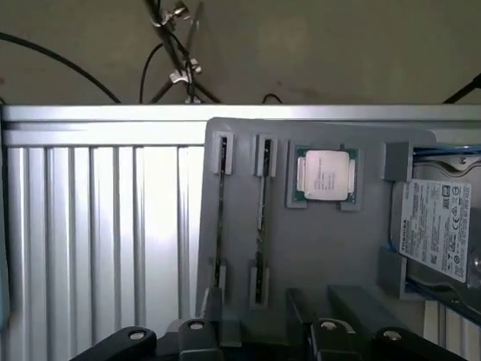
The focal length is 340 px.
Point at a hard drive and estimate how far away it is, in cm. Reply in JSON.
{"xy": [471, 288], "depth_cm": 20.3}
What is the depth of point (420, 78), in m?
1.15
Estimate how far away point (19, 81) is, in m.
1.12
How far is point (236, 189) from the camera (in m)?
0.30
